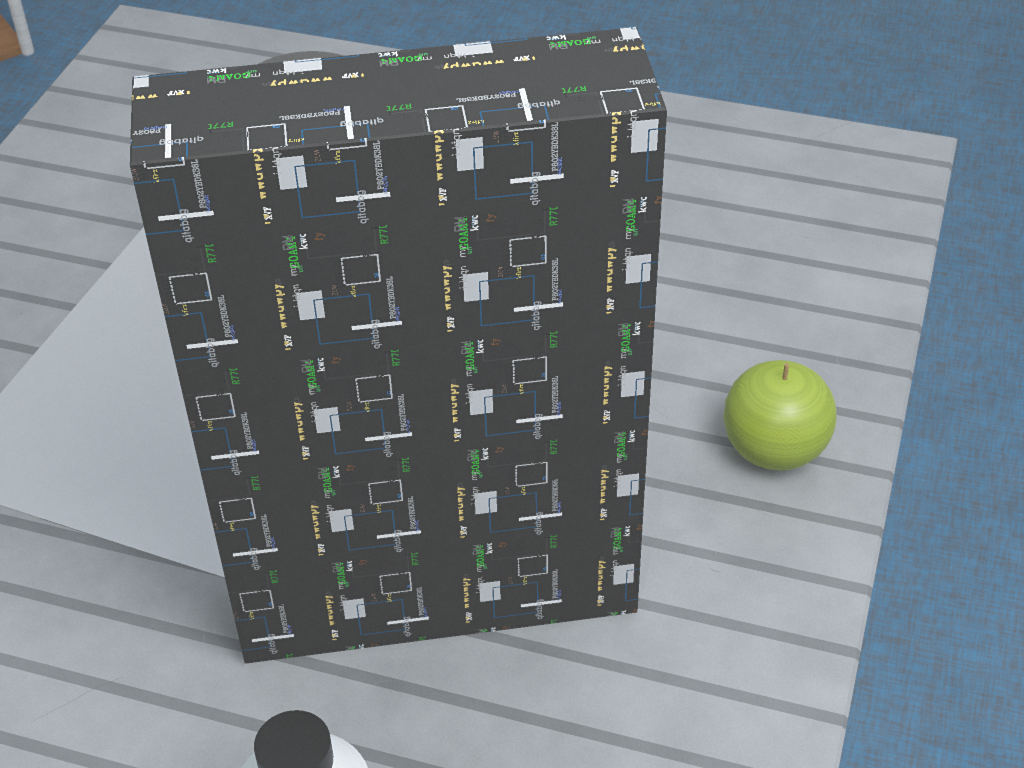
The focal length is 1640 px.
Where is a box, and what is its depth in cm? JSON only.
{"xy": [413, 329], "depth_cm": 66.3}
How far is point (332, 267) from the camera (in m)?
0.634
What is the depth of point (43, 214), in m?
1.055
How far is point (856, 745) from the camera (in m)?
1.488
